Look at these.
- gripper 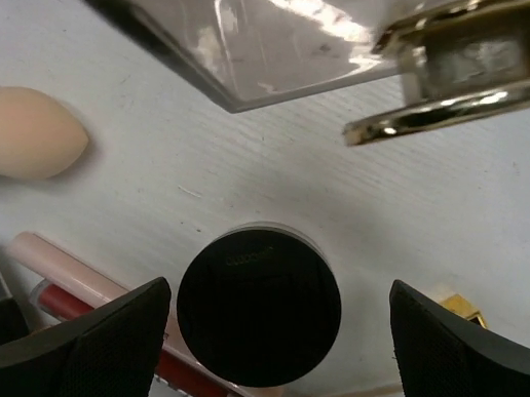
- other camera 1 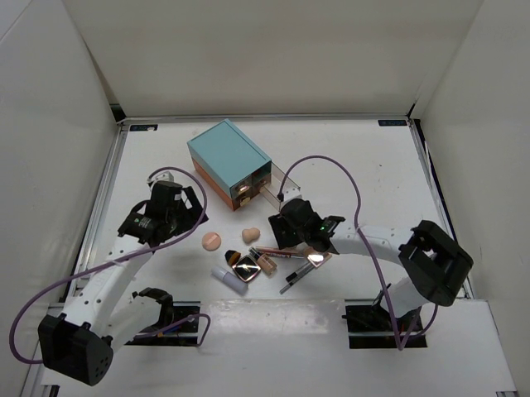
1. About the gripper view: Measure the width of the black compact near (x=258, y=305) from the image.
62 mm.
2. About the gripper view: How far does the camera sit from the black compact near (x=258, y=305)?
151 mm.
